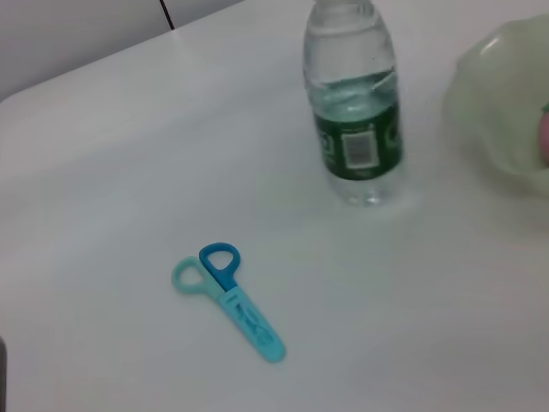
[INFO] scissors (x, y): 229,301
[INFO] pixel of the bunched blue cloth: Bunched blue cloth not visible
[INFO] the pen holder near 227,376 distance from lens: Pen holder not visible
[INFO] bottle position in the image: 353,97
